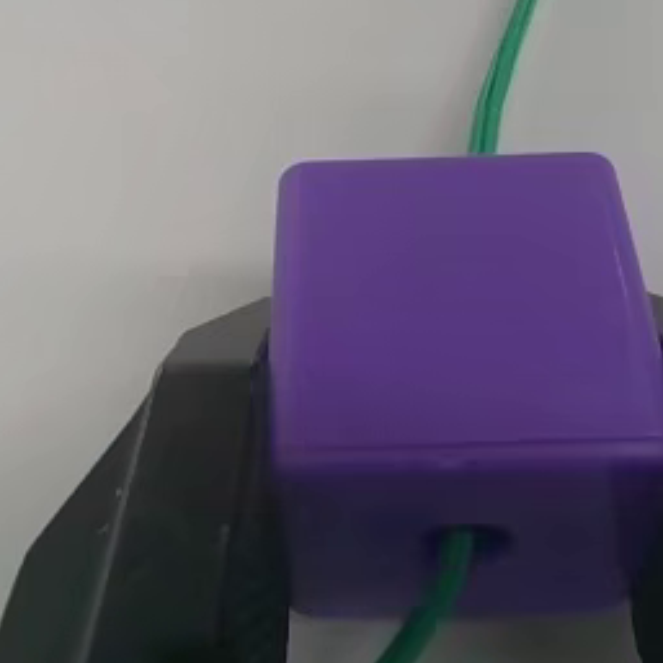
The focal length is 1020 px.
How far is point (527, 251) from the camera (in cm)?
7.8
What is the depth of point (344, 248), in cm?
7.9
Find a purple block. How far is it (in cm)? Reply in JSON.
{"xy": [470, 375], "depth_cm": 7.2}
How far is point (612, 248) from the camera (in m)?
0.078
